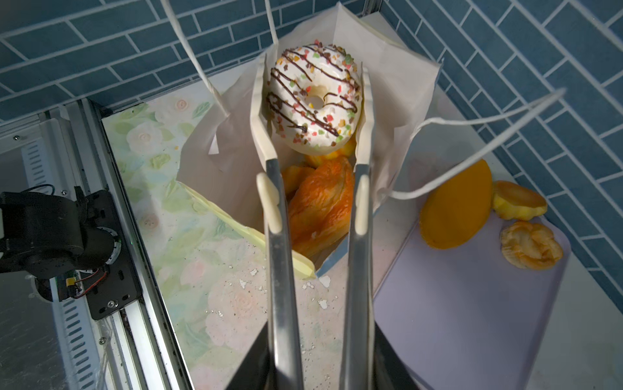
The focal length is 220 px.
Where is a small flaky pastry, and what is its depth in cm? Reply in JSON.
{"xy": [531, 245], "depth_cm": 38.0}
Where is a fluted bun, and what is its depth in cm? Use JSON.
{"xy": [519, 201], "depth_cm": 38.8}
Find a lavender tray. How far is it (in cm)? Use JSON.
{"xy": [455, 304], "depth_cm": 39.0}
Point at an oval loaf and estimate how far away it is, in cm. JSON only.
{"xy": [455, 209], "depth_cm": 37.8}
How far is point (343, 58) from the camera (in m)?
0.141
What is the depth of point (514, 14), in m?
0.377
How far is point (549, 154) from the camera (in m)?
0.415
